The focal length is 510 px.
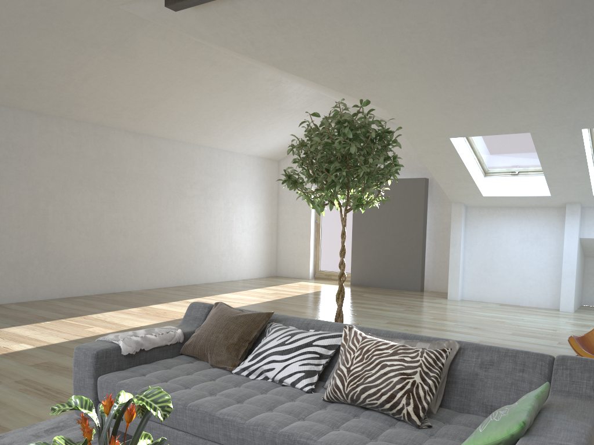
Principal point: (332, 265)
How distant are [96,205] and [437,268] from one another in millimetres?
6353

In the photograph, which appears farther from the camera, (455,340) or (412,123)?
(412,123)

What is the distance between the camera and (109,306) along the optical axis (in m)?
7.33

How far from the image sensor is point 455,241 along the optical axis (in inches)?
356

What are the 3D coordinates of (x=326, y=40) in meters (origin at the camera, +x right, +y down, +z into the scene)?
(-0.07, -2.47, 5.67)

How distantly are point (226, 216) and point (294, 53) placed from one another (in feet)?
17.9

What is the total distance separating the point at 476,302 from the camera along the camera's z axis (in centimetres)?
887

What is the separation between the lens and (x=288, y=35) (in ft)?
18.8

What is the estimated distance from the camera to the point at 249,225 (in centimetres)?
1159

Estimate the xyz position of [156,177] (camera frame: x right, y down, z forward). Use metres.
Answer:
(-3.20, -1.60, 9.38)

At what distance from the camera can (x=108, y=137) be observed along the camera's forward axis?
852 cm

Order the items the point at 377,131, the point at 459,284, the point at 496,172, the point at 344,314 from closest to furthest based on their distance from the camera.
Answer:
the point at 377,131, the point at 344,314, the point at 496,172, the point at 459,284

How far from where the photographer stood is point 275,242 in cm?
1240

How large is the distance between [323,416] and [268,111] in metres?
8.29

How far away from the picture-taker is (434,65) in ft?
18.5

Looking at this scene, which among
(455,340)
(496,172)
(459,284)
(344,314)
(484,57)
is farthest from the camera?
(459,284)

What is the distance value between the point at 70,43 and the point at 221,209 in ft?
15.9

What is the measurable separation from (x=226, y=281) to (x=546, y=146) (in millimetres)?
6847

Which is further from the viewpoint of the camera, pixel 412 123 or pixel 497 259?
pixel 497 259

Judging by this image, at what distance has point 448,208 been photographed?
399 inches

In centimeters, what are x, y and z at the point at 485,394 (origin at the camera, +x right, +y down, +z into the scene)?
(69, 59, 234)

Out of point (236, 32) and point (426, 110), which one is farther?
point (426, 110)

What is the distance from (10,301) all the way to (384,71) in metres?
6.08
